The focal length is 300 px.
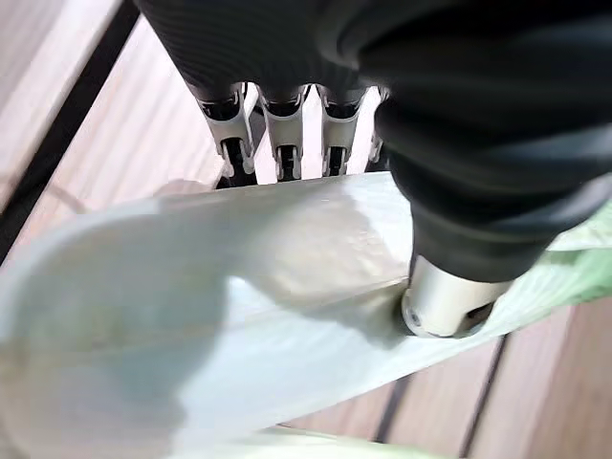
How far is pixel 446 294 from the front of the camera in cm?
7.4

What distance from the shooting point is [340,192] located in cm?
13.4

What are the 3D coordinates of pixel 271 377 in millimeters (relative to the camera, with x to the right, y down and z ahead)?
(-14, 44, 101)

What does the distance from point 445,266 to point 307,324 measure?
58 millimetres

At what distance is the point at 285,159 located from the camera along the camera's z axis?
5.95 inches

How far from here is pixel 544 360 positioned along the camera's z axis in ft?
0.78

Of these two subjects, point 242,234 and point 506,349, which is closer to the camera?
point 242,234

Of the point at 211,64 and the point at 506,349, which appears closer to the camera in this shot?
the point at 211,64

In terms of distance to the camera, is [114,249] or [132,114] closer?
[114,249]

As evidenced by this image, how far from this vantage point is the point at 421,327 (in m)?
0.09

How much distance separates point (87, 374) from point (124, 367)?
1.2 cm

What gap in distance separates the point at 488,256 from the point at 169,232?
0.11m

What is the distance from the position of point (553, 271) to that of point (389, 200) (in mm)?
83

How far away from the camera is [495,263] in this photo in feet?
0.20

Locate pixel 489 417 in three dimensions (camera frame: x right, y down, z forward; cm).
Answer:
(13.5, 12.9, 23.0)

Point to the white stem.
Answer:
(239, 277)

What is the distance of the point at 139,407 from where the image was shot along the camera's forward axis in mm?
102

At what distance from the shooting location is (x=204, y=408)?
99mm
